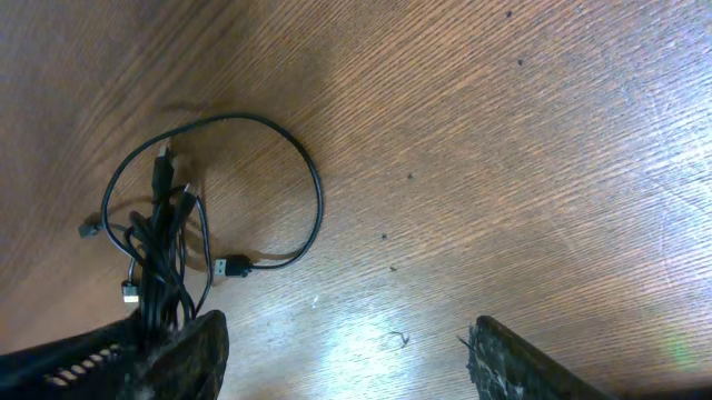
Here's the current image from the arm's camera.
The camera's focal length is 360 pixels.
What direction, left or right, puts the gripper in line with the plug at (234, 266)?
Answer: left
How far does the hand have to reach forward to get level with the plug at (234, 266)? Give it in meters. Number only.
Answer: 0.156
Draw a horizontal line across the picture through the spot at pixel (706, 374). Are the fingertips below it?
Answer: no
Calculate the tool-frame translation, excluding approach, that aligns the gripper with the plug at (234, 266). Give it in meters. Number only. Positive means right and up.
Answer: (-0.091, -0.089)
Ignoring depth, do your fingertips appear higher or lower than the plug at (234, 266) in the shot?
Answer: lower
